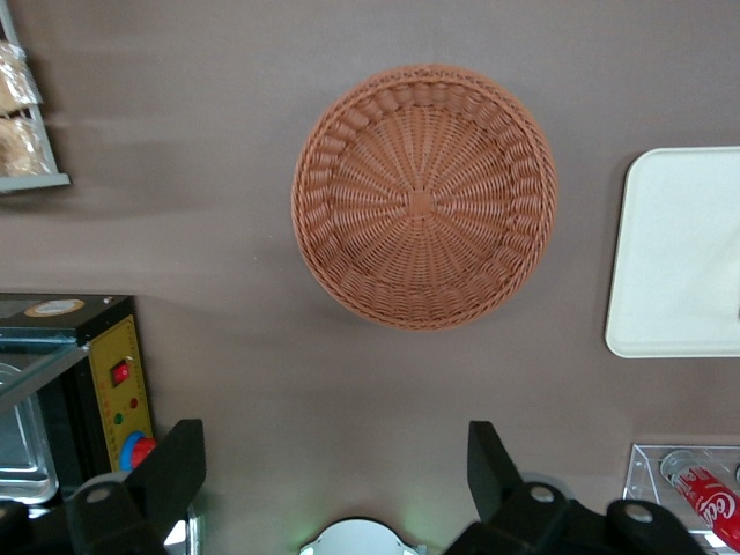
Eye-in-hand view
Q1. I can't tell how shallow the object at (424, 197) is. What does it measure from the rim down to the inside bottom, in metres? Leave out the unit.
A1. 0.04

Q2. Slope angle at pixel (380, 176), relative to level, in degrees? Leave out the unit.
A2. 0

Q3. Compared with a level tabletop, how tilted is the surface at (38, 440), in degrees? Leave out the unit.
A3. 22

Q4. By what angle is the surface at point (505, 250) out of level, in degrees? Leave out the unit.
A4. 51

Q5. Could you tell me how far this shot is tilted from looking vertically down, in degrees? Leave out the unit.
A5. 17

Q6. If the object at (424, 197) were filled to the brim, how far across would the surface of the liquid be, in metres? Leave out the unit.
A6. 0.27

